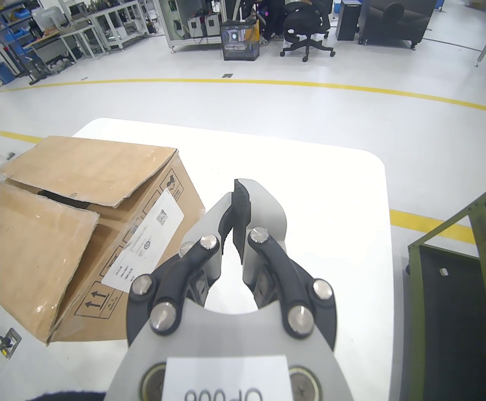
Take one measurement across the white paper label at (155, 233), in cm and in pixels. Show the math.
True size ≈ 12.8 cm
Edge pixels: (118, 289), (176, 204)
Size in pixels = √((176 − 118)² + (289 − 204)²) = 103 px
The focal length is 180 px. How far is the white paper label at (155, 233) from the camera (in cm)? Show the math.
Distance = focal length × true size ÷ size in pixels = 180 × 12.8 ÷ 103 = 22.4 cm
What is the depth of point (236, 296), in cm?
28.5
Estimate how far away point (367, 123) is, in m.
1.413
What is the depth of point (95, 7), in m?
3.262
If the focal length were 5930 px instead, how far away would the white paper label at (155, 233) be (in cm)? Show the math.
Distance = focal length × true size ÷ size in pixels = 5930 × 12.8 ÷ 103 = 736.9 cm
